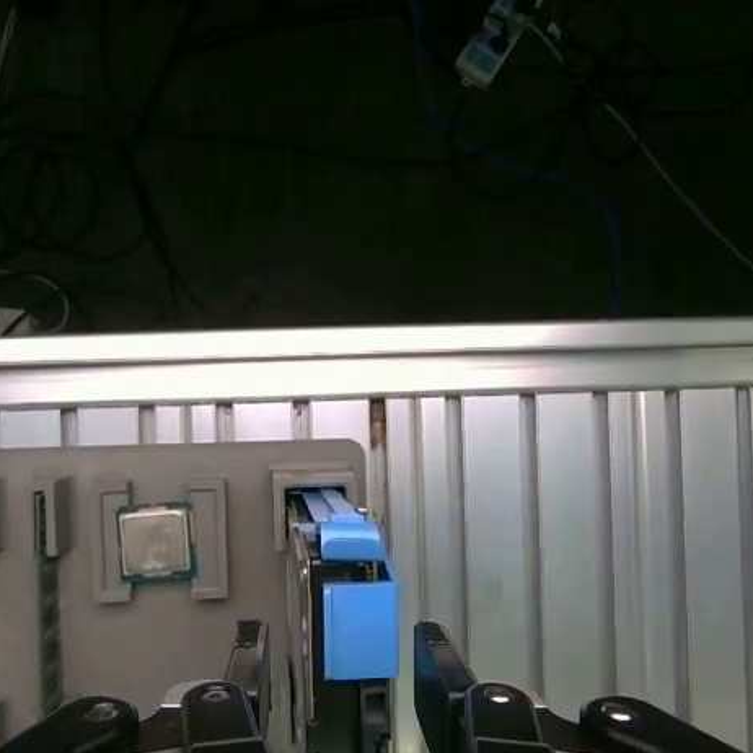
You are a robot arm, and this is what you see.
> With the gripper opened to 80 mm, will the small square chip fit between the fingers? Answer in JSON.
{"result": true}
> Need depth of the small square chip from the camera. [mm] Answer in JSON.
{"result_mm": 311}
